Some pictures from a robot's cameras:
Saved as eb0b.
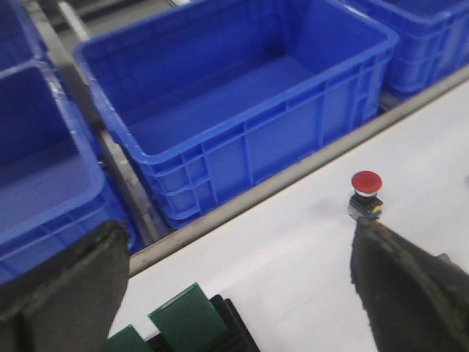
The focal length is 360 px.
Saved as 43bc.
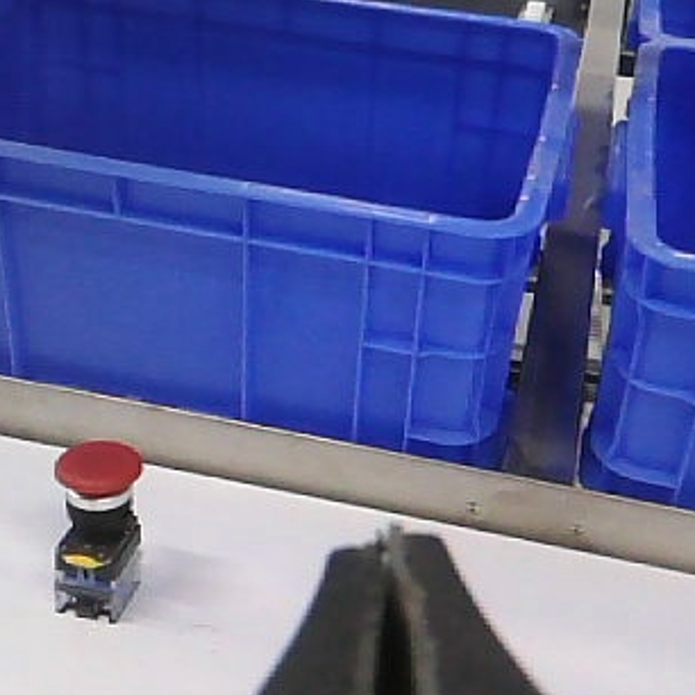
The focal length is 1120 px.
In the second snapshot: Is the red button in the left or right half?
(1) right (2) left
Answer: (2)
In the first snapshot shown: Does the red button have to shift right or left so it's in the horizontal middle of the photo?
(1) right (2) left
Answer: (2)
